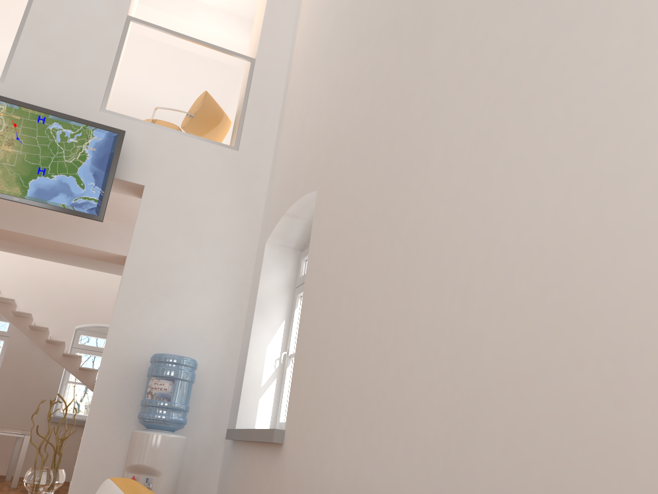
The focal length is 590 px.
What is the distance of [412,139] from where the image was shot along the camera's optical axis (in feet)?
9.22

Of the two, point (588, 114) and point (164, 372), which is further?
point (164, 372)

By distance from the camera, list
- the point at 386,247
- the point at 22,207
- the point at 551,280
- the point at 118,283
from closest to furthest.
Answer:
the point at 551,280 < the point at 386,247 < the point at 22,207 < the point at 118,283

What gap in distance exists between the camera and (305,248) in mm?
5316

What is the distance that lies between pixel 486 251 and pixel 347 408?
3.83 feet

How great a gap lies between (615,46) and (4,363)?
10910 millimetres

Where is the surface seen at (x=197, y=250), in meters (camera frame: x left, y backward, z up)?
(1.19, -5.35, -0.04)

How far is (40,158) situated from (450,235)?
3.96 meters

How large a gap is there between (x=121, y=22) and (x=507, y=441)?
5464mm

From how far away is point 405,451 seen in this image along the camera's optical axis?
221 cm

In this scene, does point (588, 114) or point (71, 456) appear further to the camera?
point (71, 456)

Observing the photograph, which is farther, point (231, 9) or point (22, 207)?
point (231, 9)

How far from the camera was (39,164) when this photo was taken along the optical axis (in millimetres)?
4899

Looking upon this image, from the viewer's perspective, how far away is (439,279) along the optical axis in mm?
2268

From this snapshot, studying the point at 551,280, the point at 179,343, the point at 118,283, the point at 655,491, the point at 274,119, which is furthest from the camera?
the point at 118,283

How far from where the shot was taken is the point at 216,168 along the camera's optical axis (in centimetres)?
564

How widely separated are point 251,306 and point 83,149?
77.5 inches

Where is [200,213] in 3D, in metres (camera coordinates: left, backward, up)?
(1.19, -5.46, 0.31)

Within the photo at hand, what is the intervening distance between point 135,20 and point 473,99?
452cm

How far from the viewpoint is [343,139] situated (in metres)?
3.83

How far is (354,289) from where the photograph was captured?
121 inches

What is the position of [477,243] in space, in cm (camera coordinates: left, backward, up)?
(-53, -208, 1)

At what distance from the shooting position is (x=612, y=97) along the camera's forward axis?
1.62 meters
